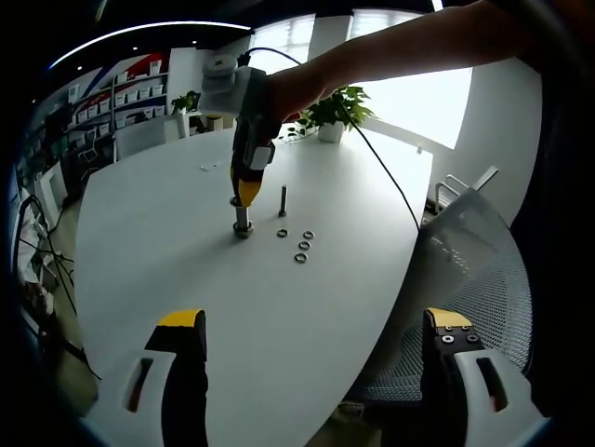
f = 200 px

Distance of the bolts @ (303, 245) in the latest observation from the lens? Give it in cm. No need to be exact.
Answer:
The depth is 33 centimetres.
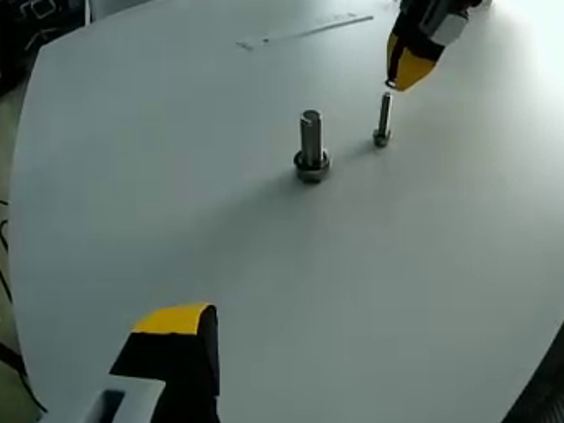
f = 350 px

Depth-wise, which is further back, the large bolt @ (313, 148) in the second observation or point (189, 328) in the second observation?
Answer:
The large bolt @ (313, 148) in the second observation is the farther one.
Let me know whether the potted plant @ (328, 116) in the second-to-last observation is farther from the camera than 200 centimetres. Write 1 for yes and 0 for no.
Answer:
0
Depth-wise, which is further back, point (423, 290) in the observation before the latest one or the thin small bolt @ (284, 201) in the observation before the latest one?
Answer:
The thin small bolt @ (284, 201) in the observation before the latest one is further.
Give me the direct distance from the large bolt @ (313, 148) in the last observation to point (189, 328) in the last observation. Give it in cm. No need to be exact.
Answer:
Somewhere around 24 centimetres.
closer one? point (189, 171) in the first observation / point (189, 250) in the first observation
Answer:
Point (189, 250) in the first observation is closer.
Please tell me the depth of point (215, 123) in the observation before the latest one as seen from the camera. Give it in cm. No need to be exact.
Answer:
Approximately 277 centimetres.
